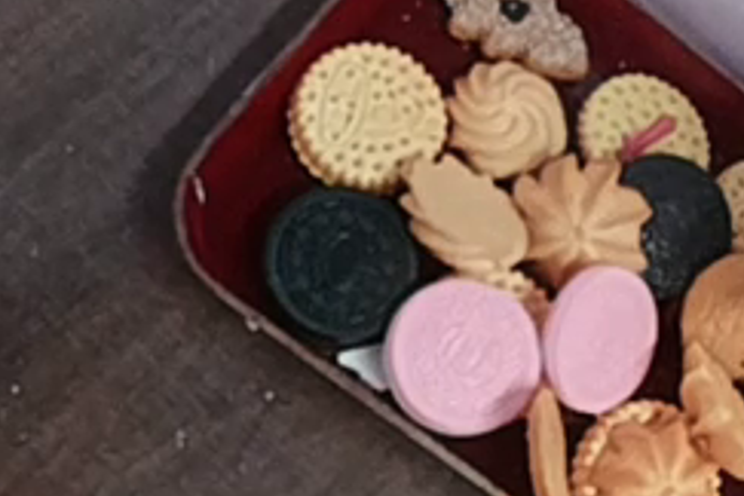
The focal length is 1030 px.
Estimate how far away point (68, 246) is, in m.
0.290
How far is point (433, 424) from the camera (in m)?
0.284
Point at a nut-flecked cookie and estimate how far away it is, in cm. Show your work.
Location: (365, 111)
Opposite edges: (319, 59), (402, 165)
Span in the image = sqrt((402 - 319)^2 + (165 - 59)^2) = 135 px
Actual span: about 4.2 cm
Distance = focal length * actual span / span in the image = 1030 * 4.2 / 135 = 32.0 cm
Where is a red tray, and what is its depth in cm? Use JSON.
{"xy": [243, 172], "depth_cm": 29.9}
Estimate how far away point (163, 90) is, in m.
0.306
